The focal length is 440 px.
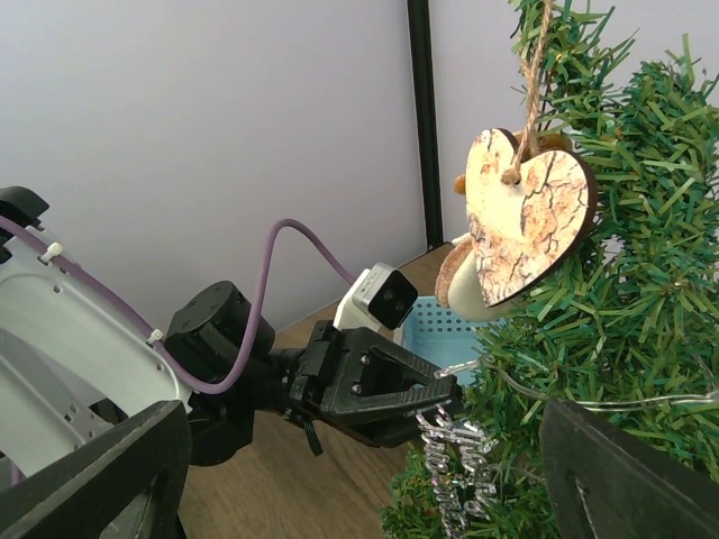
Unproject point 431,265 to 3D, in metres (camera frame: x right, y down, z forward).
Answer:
(0.159, -0.008, 0.939)

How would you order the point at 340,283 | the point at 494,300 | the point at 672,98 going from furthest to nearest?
1. the point at 340,283
2. the point at 494,300
3. the point at 672,98

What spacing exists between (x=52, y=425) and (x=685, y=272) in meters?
0.44

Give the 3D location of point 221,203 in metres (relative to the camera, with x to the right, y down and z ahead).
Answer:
(-0.227, -0.110, 0.735)

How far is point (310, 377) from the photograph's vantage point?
0.30 metres

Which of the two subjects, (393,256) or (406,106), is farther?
(393,256)

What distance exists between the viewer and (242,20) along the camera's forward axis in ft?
2.17

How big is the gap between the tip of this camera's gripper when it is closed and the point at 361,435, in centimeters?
23.5

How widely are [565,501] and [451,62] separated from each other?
880mm

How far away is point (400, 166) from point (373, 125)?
119 millimetres

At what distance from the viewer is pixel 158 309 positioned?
72.8 cm

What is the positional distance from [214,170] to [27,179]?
0.814 ft

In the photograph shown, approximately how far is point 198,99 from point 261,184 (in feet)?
0.56

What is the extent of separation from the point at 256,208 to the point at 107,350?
0.48m

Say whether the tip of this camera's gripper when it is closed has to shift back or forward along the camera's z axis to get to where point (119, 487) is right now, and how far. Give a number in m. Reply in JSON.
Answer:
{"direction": "back", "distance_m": 0.025}

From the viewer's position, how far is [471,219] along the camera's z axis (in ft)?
0.70

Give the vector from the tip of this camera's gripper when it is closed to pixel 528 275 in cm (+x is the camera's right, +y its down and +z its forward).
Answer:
(6.8, -3.2, 8.3)

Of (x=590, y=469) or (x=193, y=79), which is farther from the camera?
(x=193, y=79)

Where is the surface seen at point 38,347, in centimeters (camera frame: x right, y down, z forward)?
(-23.4, 5.7, 31.9)

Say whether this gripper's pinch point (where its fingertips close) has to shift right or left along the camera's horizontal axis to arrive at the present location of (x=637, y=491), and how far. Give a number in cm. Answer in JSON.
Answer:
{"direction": "right", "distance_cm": 3.9}

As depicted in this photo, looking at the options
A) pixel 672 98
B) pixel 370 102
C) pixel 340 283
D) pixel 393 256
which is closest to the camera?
pixel 672 98

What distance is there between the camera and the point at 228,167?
28.46 inches

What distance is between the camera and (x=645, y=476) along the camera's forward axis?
6.2 centimetres

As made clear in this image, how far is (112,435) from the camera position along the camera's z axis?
0.07m

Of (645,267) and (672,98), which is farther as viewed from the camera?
(672,98)

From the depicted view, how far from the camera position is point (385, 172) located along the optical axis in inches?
36.63

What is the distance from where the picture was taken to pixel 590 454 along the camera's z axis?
0.08 metres
